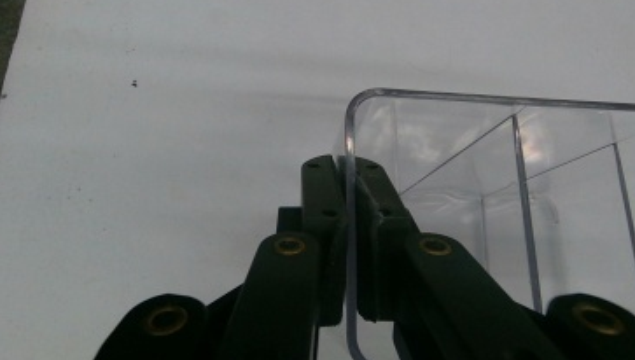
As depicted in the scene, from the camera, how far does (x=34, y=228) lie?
16.6 cm

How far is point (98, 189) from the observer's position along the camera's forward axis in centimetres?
17.4

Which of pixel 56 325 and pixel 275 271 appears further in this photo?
pixel 56 325

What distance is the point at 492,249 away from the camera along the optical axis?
19.9 cm

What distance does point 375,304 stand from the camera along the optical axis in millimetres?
84

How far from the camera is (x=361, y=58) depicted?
0.21 meters

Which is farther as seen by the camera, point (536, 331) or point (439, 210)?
point (439, 210)

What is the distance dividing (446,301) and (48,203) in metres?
0.18

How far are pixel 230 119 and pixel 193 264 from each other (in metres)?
0.07

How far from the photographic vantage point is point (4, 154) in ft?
0.56

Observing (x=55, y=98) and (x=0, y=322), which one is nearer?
(x=0, y=322)

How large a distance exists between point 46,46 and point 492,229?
9.68 inches

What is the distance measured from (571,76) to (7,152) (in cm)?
30.0

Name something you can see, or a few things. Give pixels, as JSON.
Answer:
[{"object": "box", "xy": [483, 177]}]

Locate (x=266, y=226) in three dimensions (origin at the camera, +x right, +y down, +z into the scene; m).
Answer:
(-0.024, 0.022, 0.180)

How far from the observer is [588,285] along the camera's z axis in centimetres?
19.7

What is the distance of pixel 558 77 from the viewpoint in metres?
0.22

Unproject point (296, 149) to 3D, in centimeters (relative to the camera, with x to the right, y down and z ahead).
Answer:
(-1.1, -1.5, 19.2)
